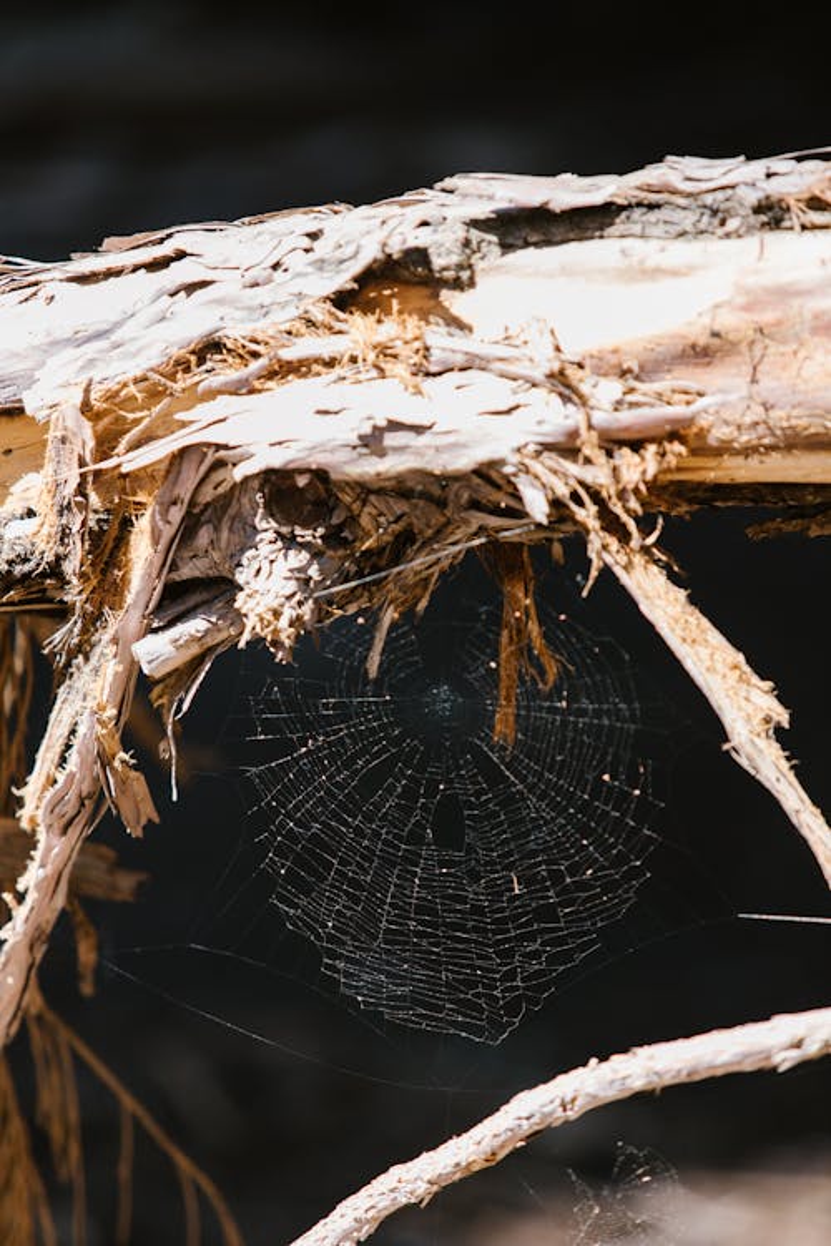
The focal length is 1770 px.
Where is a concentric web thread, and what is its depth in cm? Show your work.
Position in the image: (447, 816)
Endpoints: (321, 637), (564, 969)
Size in pixels = sqrt((564 - 321)^2 + (969 - 637)^2) = 411 px
Physical size ≈ 17.0 cm
Depth = focal length * physical size / size in pixels = 1770 * 17.0 / 411 = 73.2 cm
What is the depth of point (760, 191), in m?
0.54
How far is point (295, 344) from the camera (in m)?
0.56
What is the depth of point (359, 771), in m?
0.74
